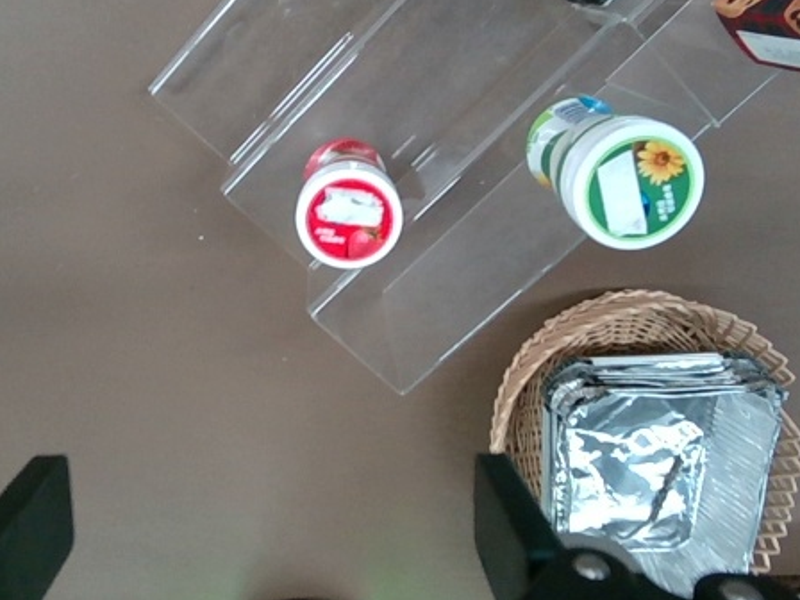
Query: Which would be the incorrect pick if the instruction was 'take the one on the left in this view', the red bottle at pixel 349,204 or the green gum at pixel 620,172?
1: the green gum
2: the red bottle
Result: 1
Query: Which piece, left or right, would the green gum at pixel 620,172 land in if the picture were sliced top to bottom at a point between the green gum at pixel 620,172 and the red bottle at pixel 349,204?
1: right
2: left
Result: 1
